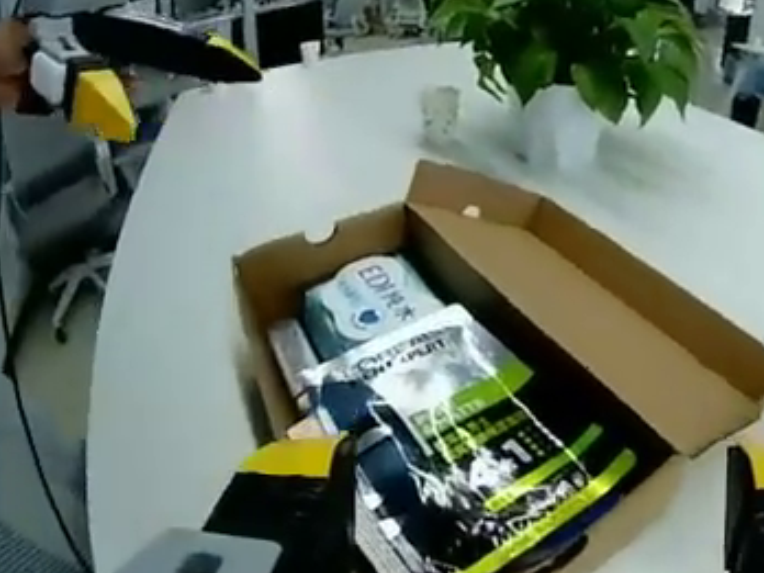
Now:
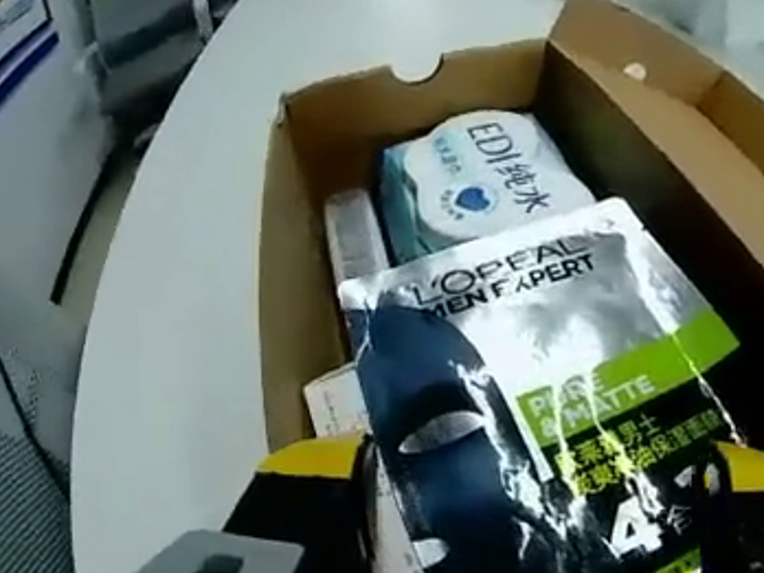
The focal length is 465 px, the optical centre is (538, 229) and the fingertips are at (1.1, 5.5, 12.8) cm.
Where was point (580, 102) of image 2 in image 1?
[431, 243]
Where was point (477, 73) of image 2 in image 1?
[360, 232]
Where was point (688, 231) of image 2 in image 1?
[503, 318]
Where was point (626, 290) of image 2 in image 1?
[464, 356]
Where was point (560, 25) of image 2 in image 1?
[414, 187]
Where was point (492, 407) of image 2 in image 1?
[394, 424]
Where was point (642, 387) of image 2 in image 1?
[477, 404]
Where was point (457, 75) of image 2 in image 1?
[348, 235]
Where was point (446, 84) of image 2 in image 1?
[341, 242]
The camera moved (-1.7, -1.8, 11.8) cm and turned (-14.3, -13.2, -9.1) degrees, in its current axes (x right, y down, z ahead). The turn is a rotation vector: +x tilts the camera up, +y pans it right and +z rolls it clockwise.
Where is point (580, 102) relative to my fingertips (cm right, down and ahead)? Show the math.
In image 1: (431, 243)
Lens distortion: too large to triangulate
Estimated depth ≈ 23.0 cm
Right of the camera ≈ 2.2 cm
Down from the camera ≈ -6.5 cm
From the fingertips = (right, down, depth) - fingertips = (2.2, -6.5, 23.0) - (1.1, 5.5, 12.8) = (1.1, -12.0, 10.2) cm
Would the fingertips close on that exact spot? no
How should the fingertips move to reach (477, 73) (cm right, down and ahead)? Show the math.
In image 1: (360, 232)
Lens distortion: too large to triangulate
Estimated depth ≈ 24.5 cm
Right of the camera ≈ -3.4 cm
Down from the camera ≈ -8.6 cm
From the fingertips = (right, down, depth) - fingertips = (-3.4, -8.6, 24.5) - (1.1, 5.5, 12.8) = (-4.5, -14.1, 11.7) cm
Would the fingertips close on that exact spot? no
